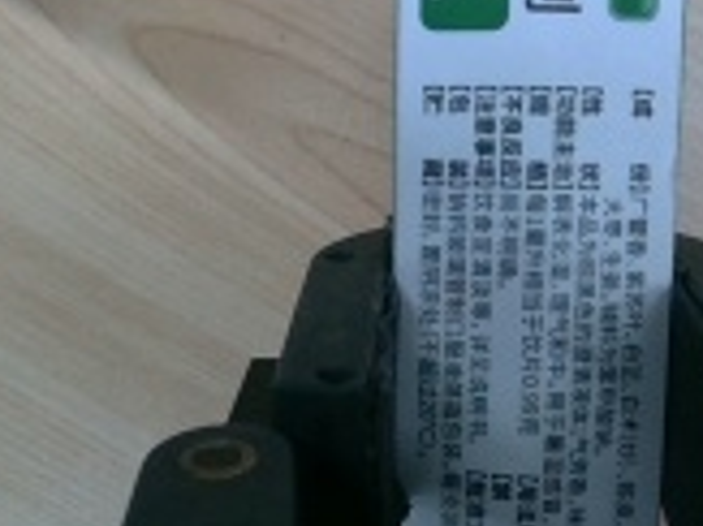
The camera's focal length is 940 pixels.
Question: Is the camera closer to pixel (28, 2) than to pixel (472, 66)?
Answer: No

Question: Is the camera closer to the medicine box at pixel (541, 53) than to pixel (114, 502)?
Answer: Yes

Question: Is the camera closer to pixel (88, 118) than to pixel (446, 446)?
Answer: No

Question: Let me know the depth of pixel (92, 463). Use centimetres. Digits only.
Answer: 20.8

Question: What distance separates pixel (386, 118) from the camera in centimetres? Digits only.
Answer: 19.3

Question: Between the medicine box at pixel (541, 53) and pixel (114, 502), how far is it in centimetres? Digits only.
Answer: 15.6

